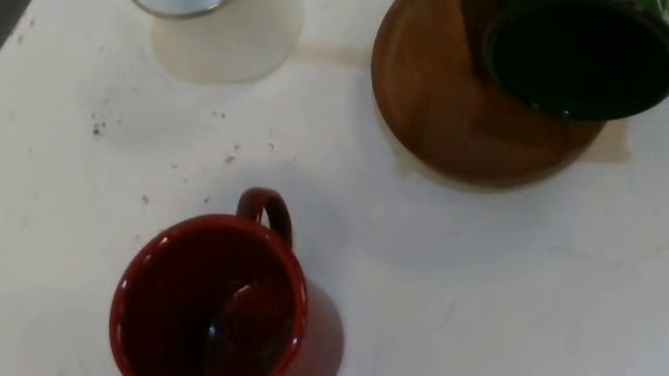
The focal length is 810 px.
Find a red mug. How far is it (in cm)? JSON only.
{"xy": [209, 317], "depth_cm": 48.0}
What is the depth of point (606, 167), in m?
0.468
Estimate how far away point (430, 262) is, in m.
0.472
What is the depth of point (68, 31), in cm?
56.5
